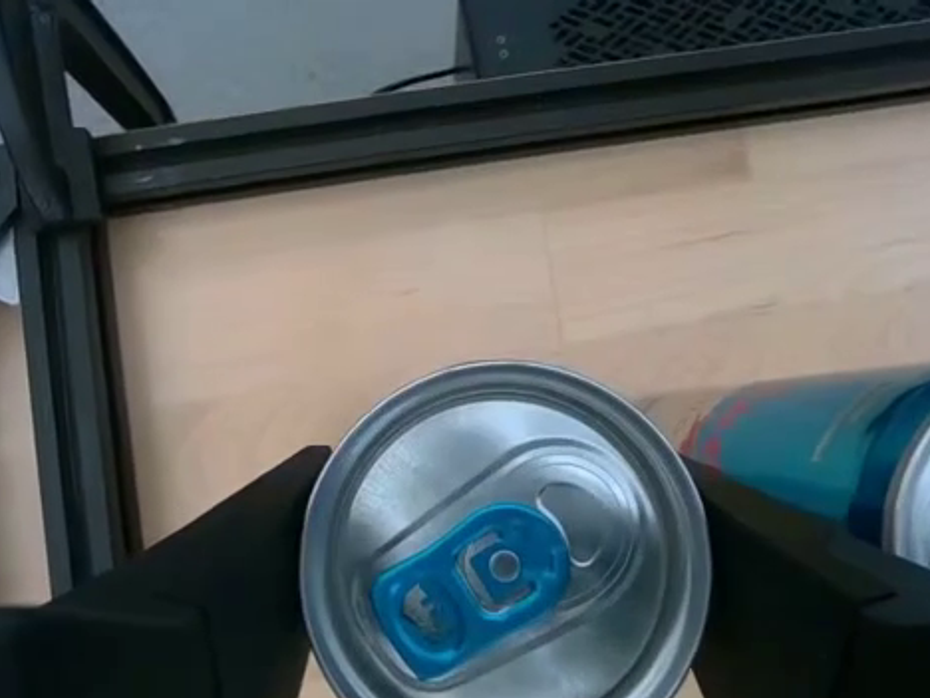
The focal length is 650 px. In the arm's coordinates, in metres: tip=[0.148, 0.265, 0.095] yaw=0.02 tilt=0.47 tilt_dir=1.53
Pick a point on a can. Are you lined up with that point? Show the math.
Can: at (507, 577)
Going straight down, the gripper lands at: (500, 475)
Error right in the image ≈ -0.002 m
Error up in the image ≈ -0.011 m
Image right, in the arm's axes = (cos(yaw), sin(yaw)) = (cos(0.02), sin(0.02)) = (1.000, 0.020)
Image up, in the arm's axes = (-sin(yaw), cos(yaw)) = (-0.020, 1.000)
Move = error right × image right + error up × image up = -0.002 × (1.000, 0.020) + (-0.011) × (-0.020, 1.000) = (-0.002, -0.011) m
Target = tip + move = (0.148, 0.265) + (-0.002, -0.011) = (0.146, 0.254) m
Distance to move = √((-0.002)² + (-0.011)²) = 0.011 m
Lined up (within 0.02 m)? 0.011 < 0.02, so yes
